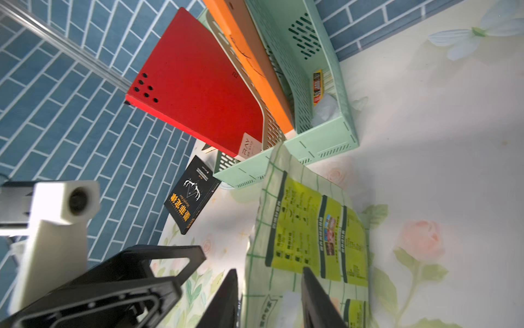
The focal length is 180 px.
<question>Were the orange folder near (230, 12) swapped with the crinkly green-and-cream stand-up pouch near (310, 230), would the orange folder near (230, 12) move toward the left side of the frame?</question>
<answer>no</answer>
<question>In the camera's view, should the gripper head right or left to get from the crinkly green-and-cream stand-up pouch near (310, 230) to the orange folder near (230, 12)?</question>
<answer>left</answer>
